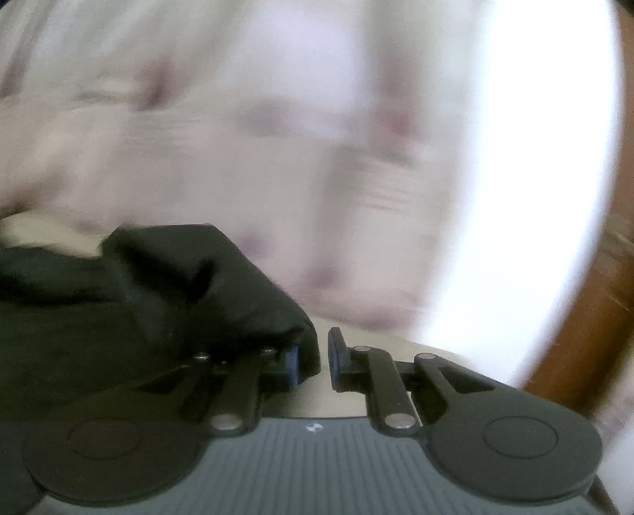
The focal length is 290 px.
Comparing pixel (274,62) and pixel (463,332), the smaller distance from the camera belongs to pixel (274,62).
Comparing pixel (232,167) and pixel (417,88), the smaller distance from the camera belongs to pixel (417,88).
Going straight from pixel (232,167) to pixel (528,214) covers 47.0 centimeters.
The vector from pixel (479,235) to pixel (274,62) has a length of 39.7 centimeters.
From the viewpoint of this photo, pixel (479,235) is 39.3 centimeters away.
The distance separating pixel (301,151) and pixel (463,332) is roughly 39.0 centimeters.
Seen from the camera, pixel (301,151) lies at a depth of 40.0 centimeters.
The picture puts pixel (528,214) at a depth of 38.3 centimeters.
